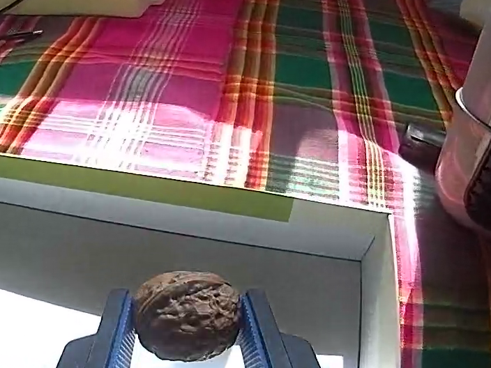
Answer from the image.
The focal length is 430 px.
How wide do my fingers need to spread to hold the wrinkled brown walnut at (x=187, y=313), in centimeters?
roughly 2.7cm
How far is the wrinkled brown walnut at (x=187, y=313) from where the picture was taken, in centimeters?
roughly 10.5cm
